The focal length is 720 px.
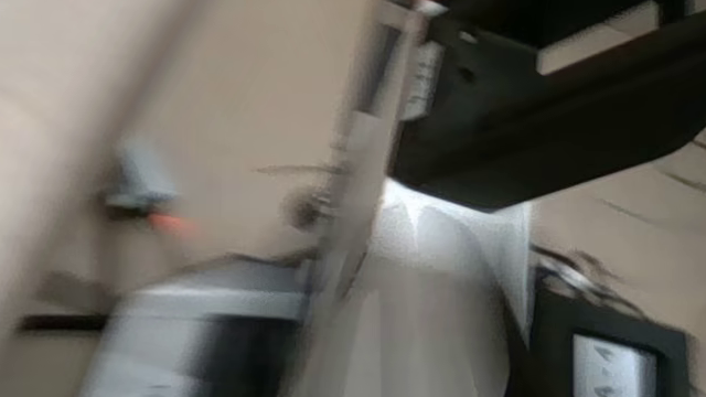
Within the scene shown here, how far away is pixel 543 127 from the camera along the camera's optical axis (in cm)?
23.4

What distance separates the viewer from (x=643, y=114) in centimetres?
22.0

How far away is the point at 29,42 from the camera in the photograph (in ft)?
1.246

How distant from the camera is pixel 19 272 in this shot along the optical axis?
0.333m

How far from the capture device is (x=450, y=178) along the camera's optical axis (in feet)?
0.859

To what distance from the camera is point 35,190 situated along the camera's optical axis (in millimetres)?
350

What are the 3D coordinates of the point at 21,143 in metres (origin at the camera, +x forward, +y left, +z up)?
(0.351, 0.160, 0.026)

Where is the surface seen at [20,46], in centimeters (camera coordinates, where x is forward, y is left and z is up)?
(37.7, 17.1, 7.8)

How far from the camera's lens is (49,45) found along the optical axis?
0.384 metres

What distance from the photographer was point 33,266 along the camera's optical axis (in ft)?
1.102

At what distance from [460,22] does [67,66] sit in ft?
0.690

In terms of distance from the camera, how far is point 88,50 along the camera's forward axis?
398 millimetres

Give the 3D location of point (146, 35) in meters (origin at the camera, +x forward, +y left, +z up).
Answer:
(0.432, 0.121, 0.095)
